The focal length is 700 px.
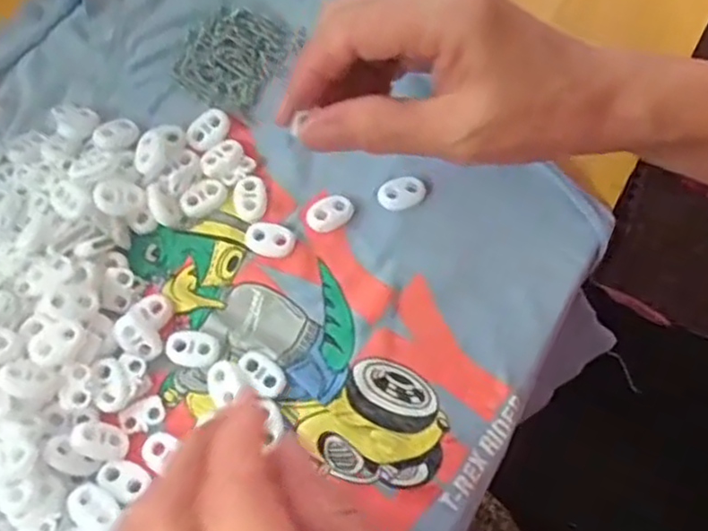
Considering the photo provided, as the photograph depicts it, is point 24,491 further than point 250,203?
No

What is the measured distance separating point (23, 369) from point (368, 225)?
16.0 centimetres

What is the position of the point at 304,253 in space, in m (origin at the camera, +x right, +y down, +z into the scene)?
(-0.023, -0.006, 0.325)

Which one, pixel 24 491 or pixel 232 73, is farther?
pixel 232 73

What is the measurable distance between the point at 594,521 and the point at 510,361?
0.777 feet

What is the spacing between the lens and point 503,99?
0.847 feet

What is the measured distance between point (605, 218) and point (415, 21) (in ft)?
0.47

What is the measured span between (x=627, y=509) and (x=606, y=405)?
0.07m

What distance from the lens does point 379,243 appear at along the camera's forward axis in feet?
1.07

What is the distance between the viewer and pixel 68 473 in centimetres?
27.6

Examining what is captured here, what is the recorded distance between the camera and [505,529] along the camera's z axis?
454mm

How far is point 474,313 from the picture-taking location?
31.7cm

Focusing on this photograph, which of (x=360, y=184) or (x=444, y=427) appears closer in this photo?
(x=444, y=427)

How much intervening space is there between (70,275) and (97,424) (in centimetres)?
6.4

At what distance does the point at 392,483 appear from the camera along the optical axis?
0.945ft

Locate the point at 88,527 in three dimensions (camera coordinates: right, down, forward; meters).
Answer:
(-0.102, 0.101, 0.268)

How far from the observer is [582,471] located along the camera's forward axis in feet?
1.59

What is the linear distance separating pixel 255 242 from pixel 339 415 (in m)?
0.09

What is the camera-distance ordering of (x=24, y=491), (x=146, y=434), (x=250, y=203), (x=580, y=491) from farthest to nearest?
(x=580, y=491) → (x=250, y=203) → (x=146, y=434) → (x=24, y=491)

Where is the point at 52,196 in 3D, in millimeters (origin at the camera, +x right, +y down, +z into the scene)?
(-135, -31, 315)

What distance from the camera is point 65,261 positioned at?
300 mm

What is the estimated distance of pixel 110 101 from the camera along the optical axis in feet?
1.14

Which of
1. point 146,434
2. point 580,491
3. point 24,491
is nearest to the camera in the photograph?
point 24,491
